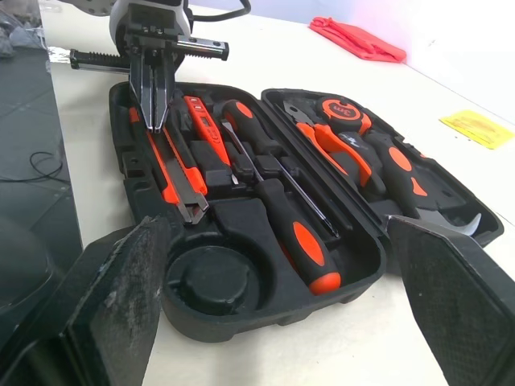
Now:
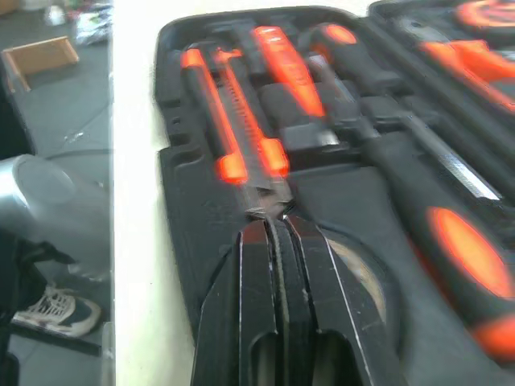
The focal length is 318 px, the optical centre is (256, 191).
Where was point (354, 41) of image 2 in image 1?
[251, 116]
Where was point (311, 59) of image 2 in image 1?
[223, 124]
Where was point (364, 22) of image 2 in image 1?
[259, 104]
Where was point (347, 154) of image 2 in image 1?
[244, 191]
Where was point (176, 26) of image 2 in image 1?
[120, 87]
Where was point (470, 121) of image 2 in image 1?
[316, 175]
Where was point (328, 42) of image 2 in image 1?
[234, 114]
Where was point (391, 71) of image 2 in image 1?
[274, 140]
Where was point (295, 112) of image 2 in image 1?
[212, 161]
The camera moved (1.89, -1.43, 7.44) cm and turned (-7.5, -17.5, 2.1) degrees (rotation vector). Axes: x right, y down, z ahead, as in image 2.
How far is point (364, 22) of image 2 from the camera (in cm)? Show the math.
In image 1: (259, 104)
Lens distortion: small
Without the rotation = (259, 104) rotated by (7.5, 17.5, -2.1) degrees = (358, 49)
Disparity in y = 49 − 22 = 27 px
Pixels from centre = 49 − 191 = -142 px
Depth = (focal length × move down − pixels from centre × move ahead) / disparity = (318 × (-1.43) − (-142) × 7.44) / 27 = (-454.74 − (-1056.48)) / 27 = 601.74 / 27 = 22.3 cm
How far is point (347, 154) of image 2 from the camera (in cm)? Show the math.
In image 1: (244, 191)
Lens distortion: small
Without the rotation = (244, 191) rotated by (7.5, 17.5, -2.1) degrees = (343, 147)
Disparity in y = 147 − 154 = -7 px, too small to triangulate
Depth by eye ≈ 14.7 cm
